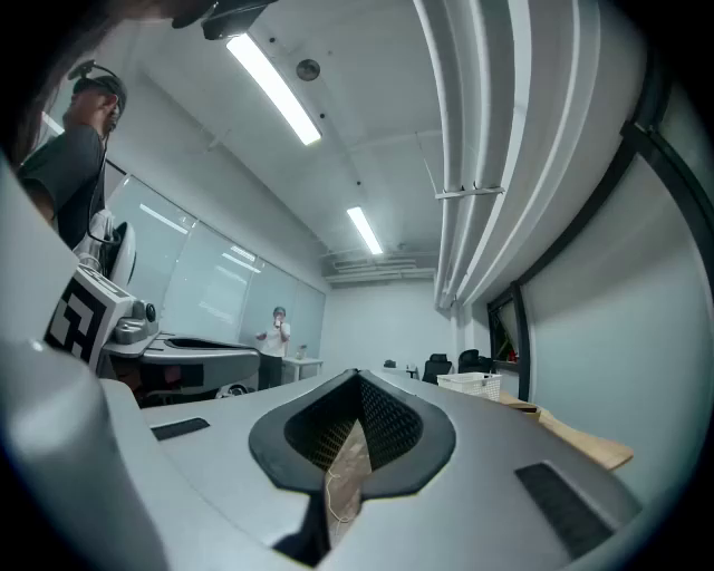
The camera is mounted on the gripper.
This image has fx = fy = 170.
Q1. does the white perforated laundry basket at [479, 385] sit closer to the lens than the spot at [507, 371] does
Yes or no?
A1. Yes

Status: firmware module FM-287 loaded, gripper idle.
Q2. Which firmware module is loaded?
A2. The loaded firmware module is FM-287.

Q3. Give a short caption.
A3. Two people in a white room with robotic equipment

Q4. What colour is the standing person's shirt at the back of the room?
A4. White

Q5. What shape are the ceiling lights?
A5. The ceiling lights are long, thin rectangles.

